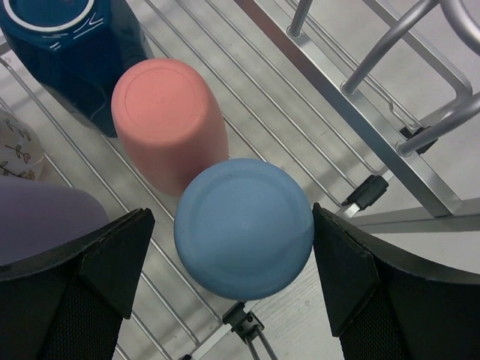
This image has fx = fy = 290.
Q: If a photographer sorted just the flower-printed cream mug near (x=20, y=146) and the light blue cup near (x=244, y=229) into near and far layers, would the light blue cup go in the foreground or the background?
A. the foreground B. the background
A: A
Q: Looking at a transparency of this image from the side where it reads correctly, is the pink tumbler to the left or right?
A. right B. left
A: B
Q: In a NumPy image array indexed as img[row, col] with row 0 at the top, is the row index of the pink tumbler smaller than that of the light blue cup?
A. yes B. no
A: A
Q: Starting at the light blue cup in the picture, which direction, right or left, leads horizontally to the flower-printed cream mug near (x=20, y=146)?
A. left B. right
A: A
Q: If a robot used the light blue cup's position as its estimate of where the pink tumbler is, which way would that estimate be off in the image, left or right?
A. right B. left
A: A
Q: Plotting raw top-origin pixel (x, y) centers on a standard y-up chart, which point sits nearer the chart's bottom, the flower-printed cream mug near (x=20, y=146) or the dark blue mug near (x=77, y=45)?
A. the flower-printed cream mug B. the dark blue mug
A: B
